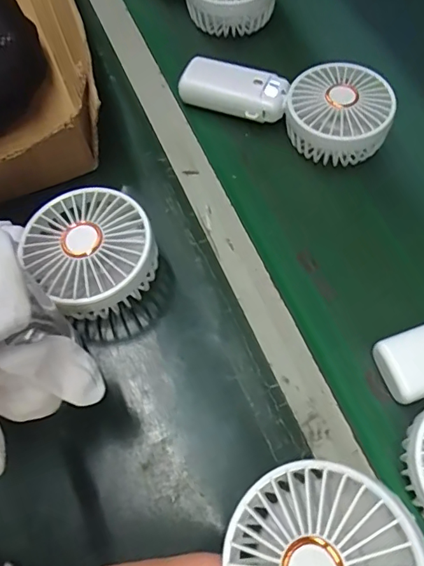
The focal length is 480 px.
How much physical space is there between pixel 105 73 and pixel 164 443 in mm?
331

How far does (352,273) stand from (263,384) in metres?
0.130

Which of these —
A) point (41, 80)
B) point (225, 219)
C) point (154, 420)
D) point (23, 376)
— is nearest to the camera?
point (23, 376)

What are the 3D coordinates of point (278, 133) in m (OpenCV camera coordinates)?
(0.060, -0.134, 0.433)

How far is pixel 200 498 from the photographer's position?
11.48 inches

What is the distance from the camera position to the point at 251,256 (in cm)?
37.0

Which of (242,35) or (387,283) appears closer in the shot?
(387,283)

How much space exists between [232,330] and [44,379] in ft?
0.472

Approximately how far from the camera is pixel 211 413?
31.3 cm

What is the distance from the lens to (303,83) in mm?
414

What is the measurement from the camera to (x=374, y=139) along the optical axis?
1.295 ft

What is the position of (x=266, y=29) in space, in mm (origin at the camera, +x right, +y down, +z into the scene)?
(56, -257, 493)

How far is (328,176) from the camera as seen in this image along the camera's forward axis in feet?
1.383

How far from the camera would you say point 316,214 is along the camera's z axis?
0.409m

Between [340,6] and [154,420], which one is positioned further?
[340,6]

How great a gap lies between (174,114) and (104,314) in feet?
0.676

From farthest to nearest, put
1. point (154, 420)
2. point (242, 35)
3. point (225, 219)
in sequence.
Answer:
1. point (242, 35)
2. point (225, 219)
3. point (154, 420)

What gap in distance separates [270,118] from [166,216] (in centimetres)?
13.6

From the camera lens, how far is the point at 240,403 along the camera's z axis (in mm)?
316

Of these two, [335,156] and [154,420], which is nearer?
[154,420]

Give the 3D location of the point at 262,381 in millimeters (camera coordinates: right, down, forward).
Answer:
(34, 67, 322)

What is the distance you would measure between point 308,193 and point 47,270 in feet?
0.738

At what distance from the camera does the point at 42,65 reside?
431mm
